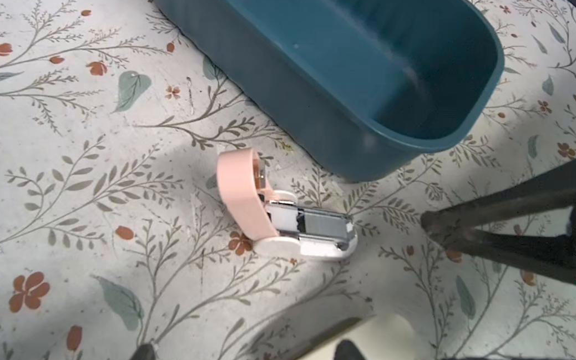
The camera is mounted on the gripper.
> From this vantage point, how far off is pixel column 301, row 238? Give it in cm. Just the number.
20.8
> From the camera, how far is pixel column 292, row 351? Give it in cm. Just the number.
19.9
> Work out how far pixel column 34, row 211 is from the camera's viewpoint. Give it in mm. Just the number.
177
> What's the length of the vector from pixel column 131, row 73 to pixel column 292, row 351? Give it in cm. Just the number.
18.2
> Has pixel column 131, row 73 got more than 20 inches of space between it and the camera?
no
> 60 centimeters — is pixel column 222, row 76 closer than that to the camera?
yes
